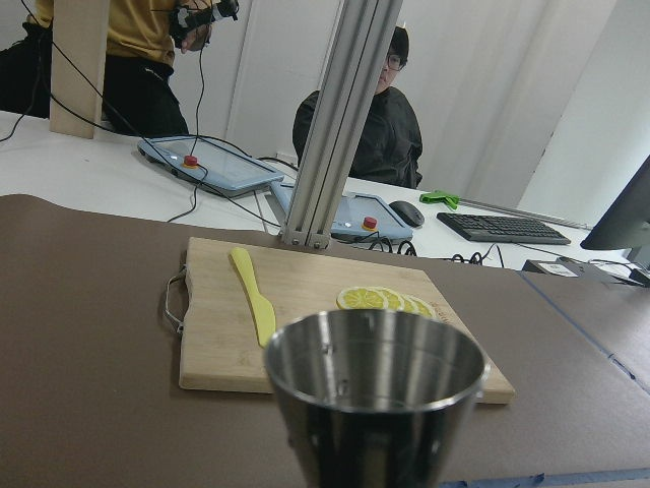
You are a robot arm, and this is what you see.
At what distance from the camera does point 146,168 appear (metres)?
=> around 1.051 meters
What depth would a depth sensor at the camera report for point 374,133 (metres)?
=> around 1.526 meters
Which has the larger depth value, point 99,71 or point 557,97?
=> point 557,97
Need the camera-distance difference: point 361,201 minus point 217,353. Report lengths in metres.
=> around 0.751 meters
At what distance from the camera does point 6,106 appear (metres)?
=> around 1.201 meters
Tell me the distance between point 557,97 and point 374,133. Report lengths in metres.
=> around 1.220 meters
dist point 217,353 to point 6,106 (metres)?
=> around 1.167 meters
